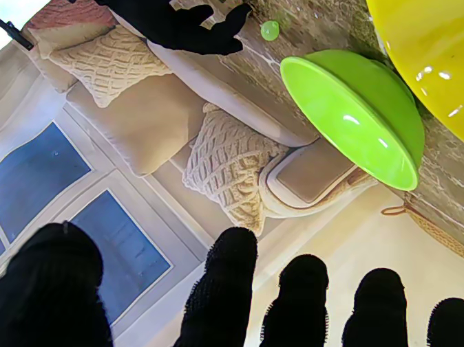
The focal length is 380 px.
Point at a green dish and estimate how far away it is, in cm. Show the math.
Location: (353, 98)
Edge pixels: (304, 56), (421, 160)
Apparent size = √((421 - 304)² + (160 - 56)²) = 157 px
True size ≈ 11.0 cm
Distance = focal length × true size / apparent size = 380 × 11.0 / 157 = 26.6 cm
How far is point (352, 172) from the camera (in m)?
0.60
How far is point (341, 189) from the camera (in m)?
0.60
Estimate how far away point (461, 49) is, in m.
0.15
